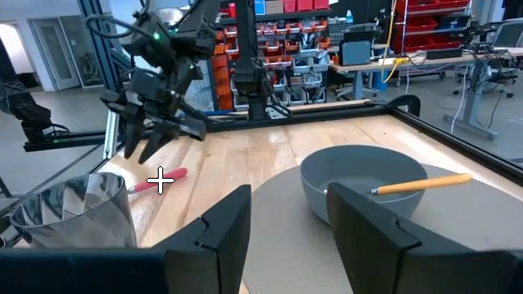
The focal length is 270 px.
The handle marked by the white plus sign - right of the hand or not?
no

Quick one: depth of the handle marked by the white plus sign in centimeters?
~47.8 centimeters

